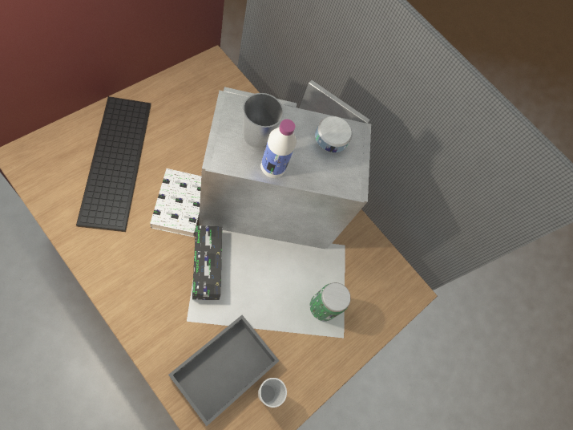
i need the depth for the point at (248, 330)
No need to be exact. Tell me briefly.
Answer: Around 1177 mm.
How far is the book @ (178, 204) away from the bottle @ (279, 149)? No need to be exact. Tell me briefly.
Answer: 466 mm or so.
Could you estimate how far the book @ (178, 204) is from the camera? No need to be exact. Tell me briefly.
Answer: Around 1257 mm.
